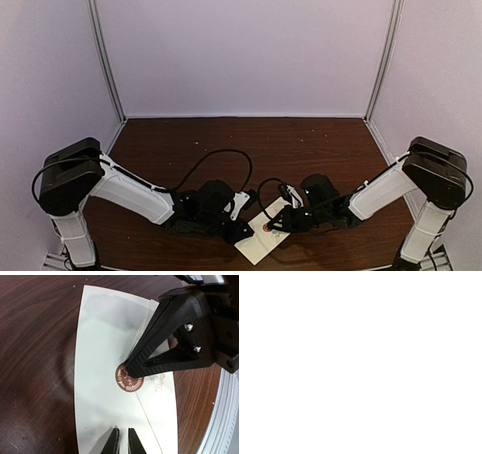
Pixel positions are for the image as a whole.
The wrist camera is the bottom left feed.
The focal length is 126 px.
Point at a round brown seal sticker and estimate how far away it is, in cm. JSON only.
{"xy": [127, 379], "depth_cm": 11.9}
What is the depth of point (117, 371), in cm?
11.7
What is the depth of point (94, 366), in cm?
11.0
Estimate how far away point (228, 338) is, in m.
0.069
